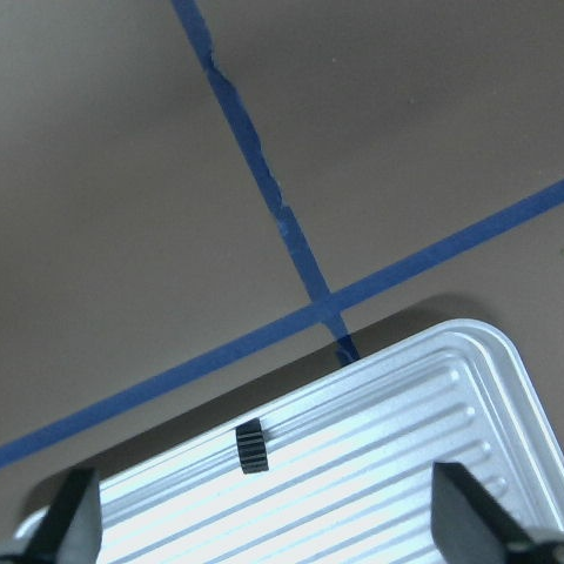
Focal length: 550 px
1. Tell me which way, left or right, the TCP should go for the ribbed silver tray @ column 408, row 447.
Right.
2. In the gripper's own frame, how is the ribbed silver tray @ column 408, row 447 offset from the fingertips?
7.8 cm right, 3.4 cm down, 10.2 cm forward.
